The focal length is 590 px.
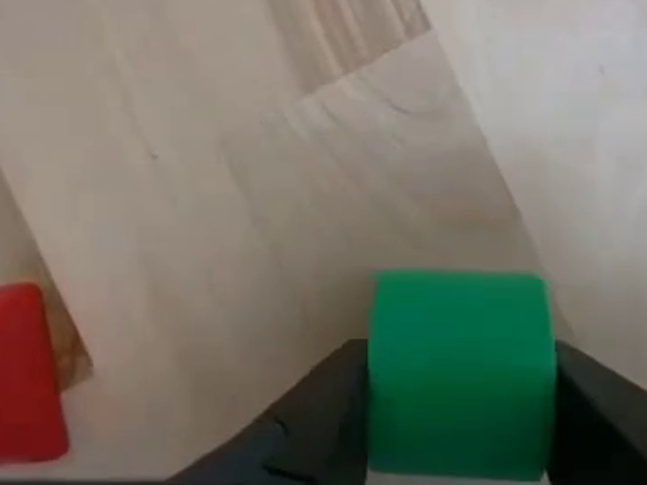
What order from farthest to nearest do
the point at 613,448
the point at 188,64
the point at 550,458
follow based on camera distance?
the point at 188,64 → the point at 550,458 → the point at 613,448

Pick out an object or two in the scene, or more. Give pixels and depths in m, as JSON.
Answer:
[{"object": "green cube", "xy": [462, 375], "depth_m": 0.084}]

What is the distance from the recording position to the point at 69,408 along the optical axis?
0.12 metres

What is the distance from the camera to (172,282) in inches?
4.47

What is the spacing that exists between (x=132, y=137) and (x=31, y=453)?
6.3 cm

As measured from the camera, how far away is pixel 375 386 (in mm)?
87

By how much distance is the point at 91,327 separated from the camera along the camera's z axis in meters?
0.12

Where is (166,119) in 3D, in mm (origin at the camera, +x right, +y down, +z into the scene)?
(-28, -22, 112)

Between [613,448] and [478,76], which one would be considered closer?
[613,448]

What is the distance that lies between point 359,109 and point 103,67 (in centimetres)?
4.9

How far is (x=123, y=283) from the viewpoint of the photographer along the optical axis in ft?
0.38

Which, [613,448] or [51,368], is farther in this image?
[51,368]

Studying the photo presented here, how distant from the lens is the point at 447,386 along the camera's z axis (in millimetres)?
84

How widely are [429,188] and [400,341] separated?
1.14 inches

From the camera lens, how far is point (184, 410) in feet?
0.38

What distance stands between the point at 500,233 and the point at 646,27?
0.04m

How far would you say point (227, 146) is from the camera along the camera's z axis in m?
0.11

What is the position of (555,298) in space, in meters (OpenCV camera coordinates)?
(0.041, 0.010, 0.097)
